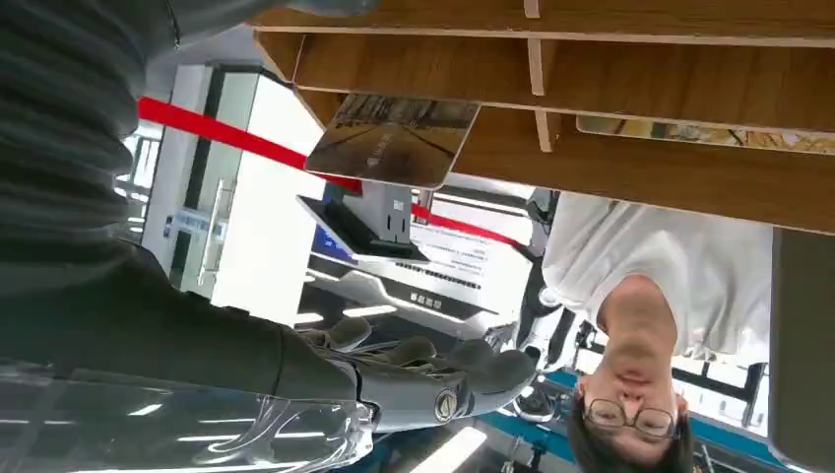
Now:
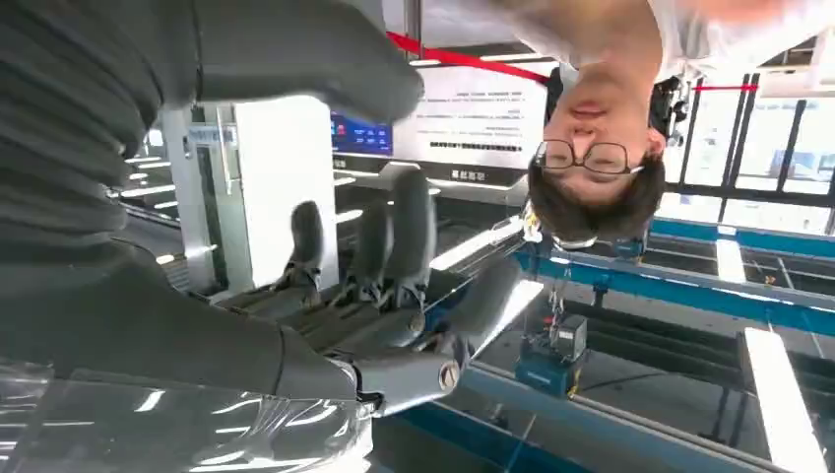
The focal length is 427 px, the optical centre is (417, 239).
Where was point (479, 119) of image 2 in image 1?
[445, 251]
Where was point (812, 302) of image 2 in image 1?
out of view
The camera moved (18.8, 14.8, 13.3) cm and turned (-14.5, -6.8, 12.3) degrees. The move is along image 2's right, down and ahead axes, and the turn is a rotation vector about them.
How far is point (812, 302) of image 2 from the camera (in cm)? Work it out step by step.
Same point in image 1: out of view, so can't triangulate
Estimated depth: about 349.9 cm
